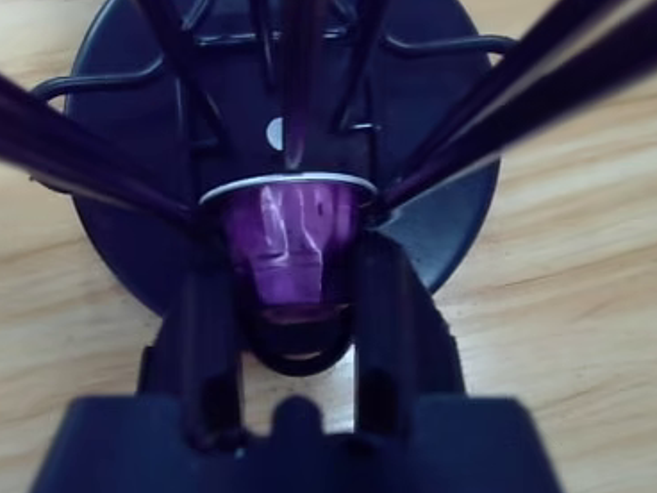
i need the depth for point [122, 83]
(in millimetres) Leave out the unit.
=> 130
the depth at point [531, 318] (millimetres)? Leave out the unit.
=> 148
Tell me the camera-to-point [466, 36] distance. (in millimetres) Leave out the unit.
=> 139
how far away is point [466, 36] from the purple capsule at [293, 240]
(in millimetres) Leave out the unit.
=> 79
